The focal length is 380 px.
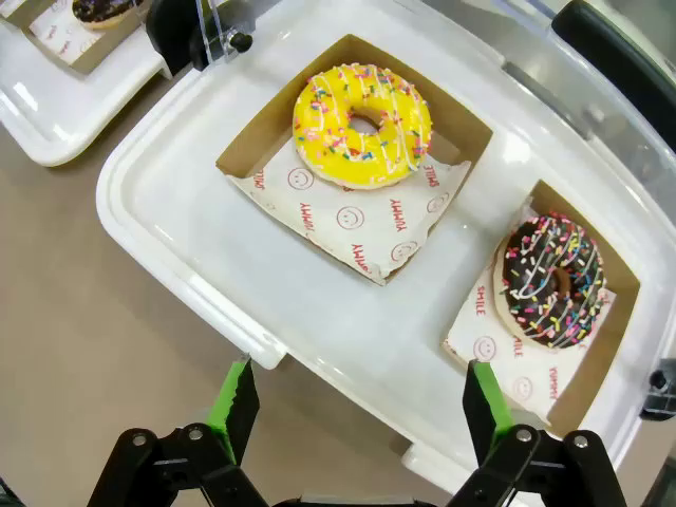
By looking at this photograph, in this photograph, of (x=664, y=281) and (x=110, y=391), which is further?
(x=664, y=281)

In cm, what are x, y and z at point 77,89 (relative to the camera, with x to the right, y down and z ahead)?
(-22.1, -14.6, 24.7)

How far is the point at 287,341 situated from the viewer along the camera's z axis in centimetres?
23.3

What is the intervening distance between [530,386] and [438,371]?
0.07m

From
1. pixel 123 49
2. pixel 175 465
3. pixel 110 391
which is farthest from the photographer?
pixel 123 49

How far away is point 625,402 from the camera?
0.789ft

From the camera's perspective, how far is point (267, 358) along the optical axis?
0.21 metres

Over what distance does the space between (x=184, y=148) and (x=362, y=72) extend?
0.13m

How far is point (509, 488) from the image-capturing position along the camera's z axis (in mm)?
68

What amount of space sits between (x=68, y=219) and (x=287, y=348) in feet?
0.64

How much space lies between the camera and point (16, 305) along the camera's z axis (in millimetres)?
224

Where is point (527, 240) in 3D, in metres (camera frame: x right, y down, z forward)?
(0.122, -0.014, 0.228)

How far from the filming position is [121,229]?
0.712 ft

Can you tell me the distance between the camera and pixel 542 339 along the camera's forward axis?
8.68 inches

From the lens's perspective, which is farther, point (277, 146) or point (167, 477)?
point (277, 146)

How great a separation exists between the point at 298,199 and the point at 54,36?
0.31 metres

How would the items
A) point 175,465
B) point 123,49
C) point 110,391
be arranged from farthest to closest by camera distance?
point 123,49
point 110,391
point 175,465

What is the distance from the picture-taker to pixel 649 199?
0.28 meters

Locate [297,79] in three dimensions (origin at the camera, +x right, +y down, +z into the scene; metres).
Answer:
(-0.028, -0.122, 0.237)

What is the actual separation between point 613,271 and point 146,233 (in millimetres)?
339

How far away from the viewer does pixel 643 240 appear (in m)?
0.28

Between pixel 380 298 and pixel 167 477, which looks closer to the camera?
pixel 167 477

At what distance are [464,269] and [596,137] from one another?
189mm
